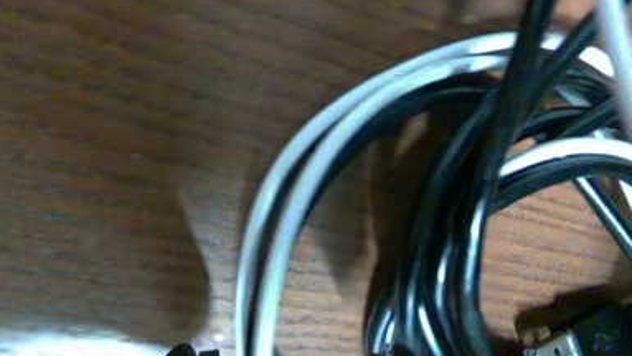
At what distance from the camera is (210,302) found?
0.100 metres

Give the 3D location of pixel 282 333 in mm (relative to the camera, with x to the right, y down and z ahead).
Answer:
(-7, 32, 109)

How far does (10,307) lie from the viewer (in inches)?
3.35

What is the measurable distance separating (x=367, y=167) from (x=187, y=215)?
0.116 feet

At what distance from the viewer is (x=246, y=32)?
8.6 cm

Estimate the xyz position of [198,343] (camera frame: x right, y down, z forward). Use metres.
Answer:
(-0.023, 0.032, 0.102)

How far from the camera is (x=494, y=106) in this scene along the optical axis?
0.338 ft

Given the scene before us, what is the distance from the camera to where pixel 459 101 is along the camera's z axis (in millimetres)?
106

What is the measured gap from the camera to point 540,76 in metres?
0.104

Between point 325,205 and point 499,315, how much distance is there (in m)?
0.062

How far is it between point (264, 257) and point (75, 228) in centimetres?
3.4

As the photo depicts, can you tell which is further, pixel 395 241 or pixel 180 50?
pixel 395 241

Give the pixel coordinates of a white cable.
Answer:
(273, 220)

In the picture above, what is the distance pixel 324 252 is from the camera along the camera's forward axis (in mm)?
107

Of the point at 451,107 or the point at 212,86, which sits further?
the point at 451,107

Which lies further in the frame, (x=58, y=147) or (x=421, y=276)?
(x=421, y=276)

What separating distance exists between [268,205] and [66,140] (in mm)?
36

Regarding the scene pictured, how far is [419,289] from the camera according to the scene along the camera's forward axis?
11.0 cm
